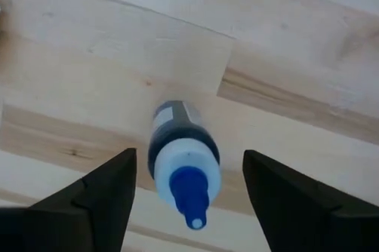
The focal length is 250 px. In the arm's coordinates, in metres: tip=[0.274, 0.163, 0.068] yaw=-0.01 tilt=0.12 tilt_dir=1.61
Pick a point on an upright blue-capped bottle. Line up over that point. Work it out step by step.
Upright blue-capped bottle: at (182, 158)
Spot straight below the gripper: (191, 159)
Offset right in the image ~ -0.005 m
Offset up in the image ~ 0.005 m
Image right, in the arm's axes = (cos(yaw), sin(yaw)) = (cos(-0.01), sin(-0.01)) = (1.000, -0.010)
Image up, in the arm's axes = (-sin(yaw), cos(yaw)) = (0.010, 1.000)
Move = offset right * image right + offset up * image up = -0.005 * (1.000, -0.010) + 0.005 * (0.010, 1.000) = (-0.005, 0.005) m
Target = tip + move = (0.274, 0.163) + (-0.005, 0.005) = (0.269, 0.168) m
Distance to move = sqrt((-0.005)**2 + 0.005**2) = 0.007 m
Already lined up (within 0.02 m)? 0.007 < 0.02, so yes
